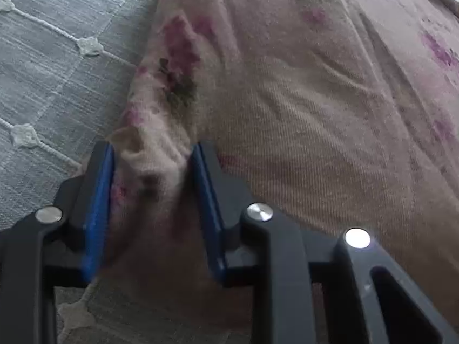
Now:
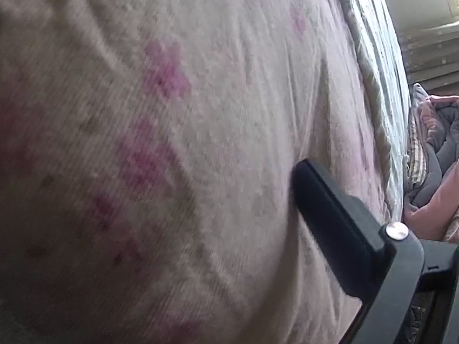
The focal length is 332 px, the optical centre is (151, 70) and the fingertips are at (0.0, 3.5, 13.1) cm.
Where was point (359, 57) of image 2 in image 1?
out of view
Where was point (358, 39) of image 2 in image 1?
out of view
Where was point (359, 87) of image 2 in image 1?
out of view
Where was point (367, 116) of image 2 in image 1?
[437, 7]
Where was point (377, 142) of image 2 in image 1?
out of view
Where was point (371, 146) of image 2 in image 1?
[457, 29]
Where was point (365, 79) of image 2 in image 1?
out of view
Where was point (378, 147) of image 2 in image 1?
out of view
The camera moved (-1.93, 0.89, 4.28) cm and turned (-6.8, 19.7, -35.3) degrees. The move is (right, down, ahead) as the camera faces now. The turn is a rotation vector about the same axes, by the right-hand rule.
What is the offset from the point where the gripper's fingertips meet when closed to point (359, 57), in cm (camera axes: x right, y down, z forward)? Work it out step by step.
In image 1: out of view, so can't triangulate
Depth by eye ≈ 24.7 cm
Right of the camera ≈ 18.1 cm
Down from the camera ≈ -1.1 cm
From the fingertips = (right, down, depth) - fingertips = (18.1, -1.1, 24.7) - (0.0, 3.5, 13.1) = (18.1, -4.6, 11.6) cm
If I closed now, would that point be between the fingertips? no
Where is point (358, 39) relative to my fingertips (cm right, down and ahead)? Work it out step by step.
In image 1: out of view, so can't triangulate
Depth by eye ≈ 24.9 cm
Right of the camera ≈ 18.1 cm
Down from the camera ≈ -2.7 cm
From the fingertips = (right, down, depth) - fingertips = (18.1, -2.7, 24.9) - (0.0, 3.5, 13.1) = (18.1, -6.2, 11.8) cm
If I closed now, would that point be between the fingertips? no
